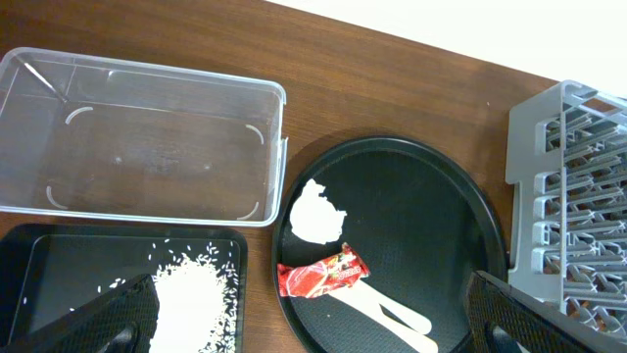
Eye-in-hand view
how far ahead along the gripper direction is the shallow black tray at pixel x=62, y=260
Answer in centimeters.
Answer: 23 centimeters
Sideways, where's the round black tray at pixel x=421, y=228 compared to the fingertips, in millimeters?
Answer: right by 165 millimeters
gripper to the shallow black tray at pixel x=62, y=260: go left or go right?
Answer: left
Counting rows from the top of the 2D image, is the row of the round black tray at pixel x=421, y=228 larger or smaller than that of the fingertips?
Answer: smaller
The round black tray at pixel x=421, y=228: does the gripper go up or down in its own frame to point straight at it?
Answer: down
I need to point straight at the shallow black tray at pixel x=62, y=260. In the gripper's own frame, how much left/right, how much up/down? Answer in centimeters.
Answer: left by 31 centimeters, then down by 19 centimeters
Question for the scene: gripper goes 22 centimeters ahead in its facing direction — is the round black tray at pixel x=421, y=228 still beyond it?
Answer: yes
